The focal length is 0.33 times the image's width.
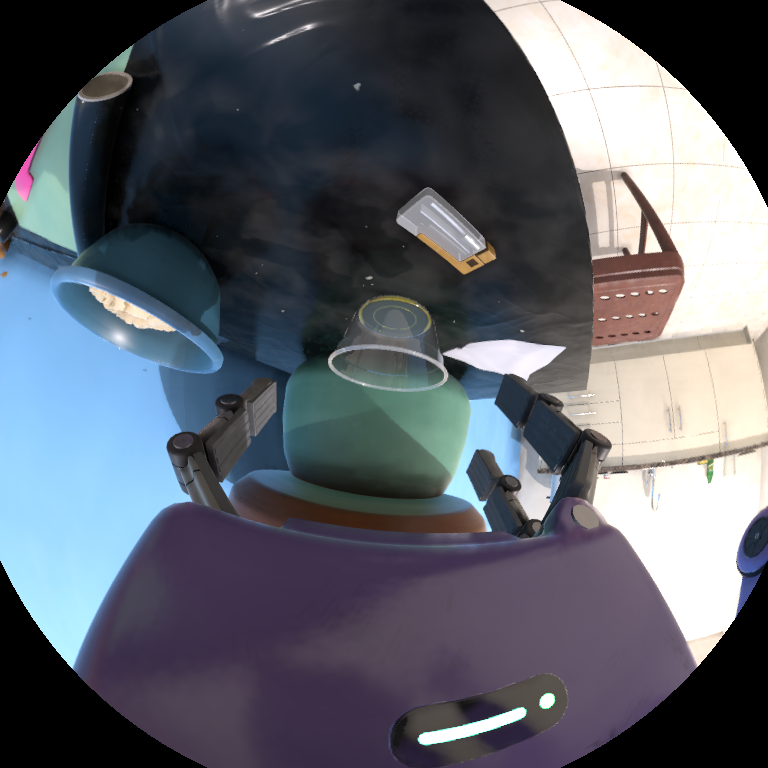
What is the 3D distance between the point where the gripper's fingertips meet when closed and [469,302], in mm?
132

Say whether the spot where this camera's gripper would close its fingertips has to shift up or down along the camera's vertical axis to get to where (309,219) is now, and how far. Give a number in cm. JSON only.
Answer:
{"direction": "up", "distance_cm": 12.7}

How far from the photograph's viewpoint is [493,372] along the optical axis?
1.150 feet

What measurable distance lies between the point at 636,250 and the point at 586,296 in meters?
1.18

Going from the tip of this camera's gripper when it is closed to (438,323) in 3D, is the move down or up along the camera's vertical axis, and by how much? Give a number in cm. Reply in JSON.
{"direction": "up", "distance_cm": 7.9}

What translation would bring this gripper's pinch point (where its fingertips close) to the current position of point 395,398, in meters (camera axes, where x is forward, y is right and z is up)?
(0.136, 0.013, 0.001)

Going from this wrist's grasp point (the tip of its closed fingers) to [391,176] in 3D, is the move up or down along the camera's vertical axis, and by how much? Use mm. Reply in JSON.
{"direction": "up", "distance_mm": 130}

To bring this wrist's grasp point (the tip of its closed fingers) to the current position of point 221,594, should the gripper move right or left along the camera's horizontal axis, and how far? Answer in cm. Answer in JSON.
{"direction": "left", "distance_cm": 1.7}

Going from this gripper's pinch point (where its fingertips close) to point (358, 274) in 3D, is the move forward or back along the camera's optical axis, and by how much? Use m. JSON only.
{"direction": "forward", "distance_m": 0.049}

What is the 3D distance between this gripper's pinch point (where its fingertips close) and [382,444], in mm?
138

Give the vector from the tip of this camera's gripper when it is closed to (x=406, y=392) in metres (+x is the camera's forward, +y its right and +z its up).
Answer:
(0.140, 0.025, 0.007)

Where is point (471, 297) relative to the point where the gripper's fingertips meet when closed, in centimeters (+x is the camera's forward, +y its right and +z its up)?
(5.5, 7.5, 9.1)

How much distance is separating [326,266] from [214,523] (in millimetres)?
201

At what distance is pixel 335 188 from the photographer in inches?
4.57

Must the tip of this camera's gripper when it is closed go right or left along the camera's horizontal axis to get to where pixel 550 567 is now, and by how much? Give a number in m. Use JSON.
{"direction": "right", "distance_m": 0.024}

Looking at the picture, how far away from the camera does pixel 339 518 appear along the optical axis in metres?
0.18

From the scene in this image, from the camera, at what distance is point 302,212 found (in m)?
0.14

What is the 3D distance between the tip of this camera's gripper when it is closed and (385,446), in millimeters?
139

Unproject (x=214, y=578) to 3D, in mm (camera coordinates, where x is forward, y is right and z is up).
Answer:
(18, -18, -21)

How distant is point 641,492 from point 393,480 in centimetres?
243.3
